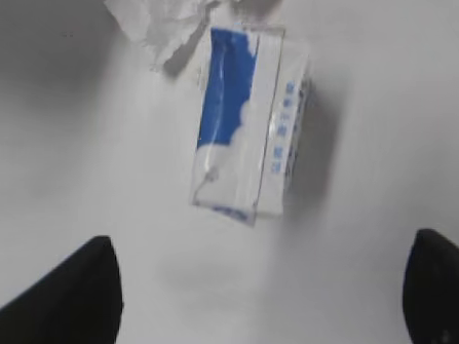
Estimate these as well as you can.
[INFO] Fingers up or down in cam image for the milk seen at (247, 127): Up.
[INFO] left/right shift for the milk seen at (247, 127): Left: 4 mm.
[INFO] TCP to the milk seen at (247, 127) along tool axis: 68 mm.
